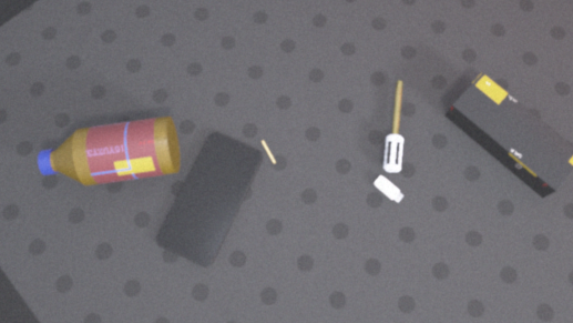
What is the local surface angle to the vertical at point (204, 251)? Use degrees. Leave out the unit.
90
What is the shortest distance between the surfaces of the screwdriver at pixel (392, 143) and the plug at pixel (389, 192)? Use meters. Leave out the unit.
0.009
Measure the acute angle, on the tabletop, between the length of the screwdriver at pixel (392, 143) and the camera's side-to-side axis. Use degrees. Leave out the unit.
82
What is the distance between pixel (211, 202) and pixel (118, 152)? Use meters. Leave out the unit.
0.126
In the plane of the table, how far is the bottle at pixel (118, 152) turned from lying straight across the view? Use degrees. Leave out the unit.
8
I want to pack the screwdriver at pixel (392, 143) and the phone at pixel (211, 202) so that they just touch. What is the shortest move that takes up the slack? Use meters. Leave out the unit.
0.152
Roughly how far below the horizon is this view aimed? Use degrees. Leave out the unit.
75
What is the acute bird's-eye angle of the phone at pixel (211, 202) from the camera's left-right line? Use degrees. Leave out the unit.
65
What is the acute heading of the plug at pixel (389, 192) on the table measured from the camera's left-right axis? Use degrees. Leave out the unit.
42
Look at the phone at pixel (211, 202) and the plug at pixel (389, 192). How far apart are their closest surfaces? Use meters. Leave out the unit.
0.144
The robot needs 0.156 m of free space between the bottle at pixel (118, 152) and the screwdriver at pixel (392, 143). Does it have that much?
Yes
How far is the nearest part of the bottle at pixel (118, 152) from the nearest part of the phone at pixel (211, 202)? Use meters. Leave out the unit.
0.013
